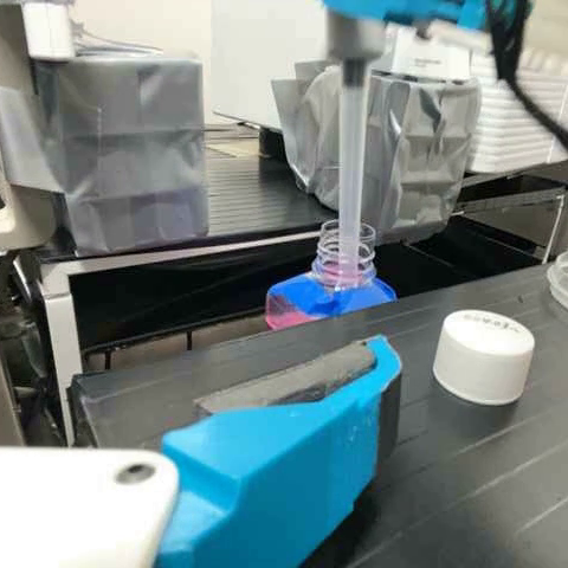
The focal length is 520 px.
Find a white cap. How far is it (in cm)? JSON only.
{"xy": [483, 357], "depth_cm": 21.3}
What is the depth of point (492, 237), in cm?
70.3
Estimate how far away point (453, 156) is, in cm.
42.0
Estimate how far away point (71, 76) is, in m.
0.28
